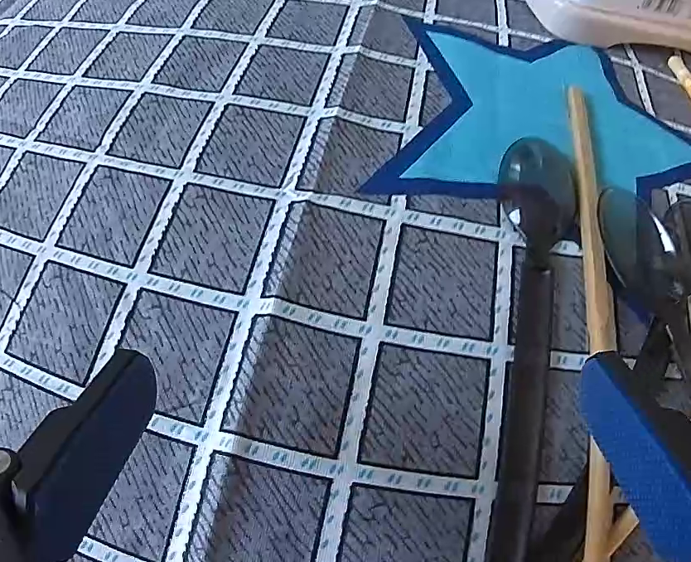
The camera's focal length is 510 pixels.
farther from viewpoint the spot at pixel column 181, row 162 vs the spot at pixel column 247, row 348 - The spot at pixel column 181, row 162
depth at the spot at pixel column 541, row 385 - 14.6 centimeters
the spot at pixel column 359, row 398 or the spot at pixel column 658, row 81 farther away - The spot at pixel column 658, row 81
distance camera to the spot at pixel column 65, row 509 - 6.8 centimeters
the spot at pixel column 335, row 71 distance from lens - 20.8 centimeters
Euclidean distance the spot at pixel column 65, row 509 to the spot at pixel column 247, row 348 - 8.3 centimeters
